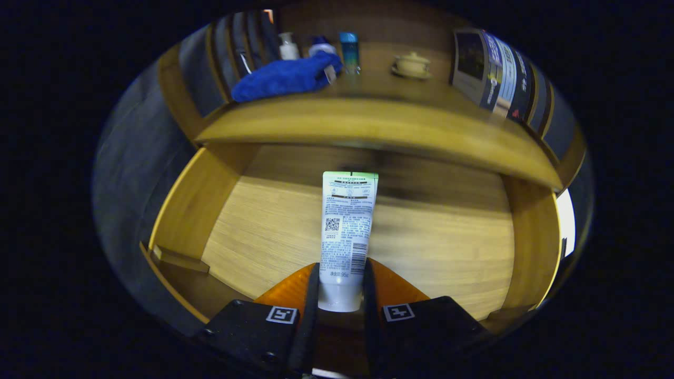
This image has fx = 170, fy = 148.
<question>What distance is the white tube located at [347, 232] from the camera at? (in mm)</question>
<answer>128 mm</answer>
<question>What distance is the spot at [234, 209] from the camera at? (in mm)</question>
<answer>245 mm</answer>
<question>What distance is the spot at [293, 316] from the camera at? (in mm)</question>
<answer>59 mm</answer>
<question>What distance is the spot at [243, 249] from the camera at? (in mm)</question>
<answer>205 mm</answer>
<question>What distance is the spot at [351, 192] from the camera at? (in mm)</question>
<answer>130 mm</answer>
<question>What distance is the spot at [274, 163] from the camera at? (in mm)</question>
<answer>296 mm</answer>
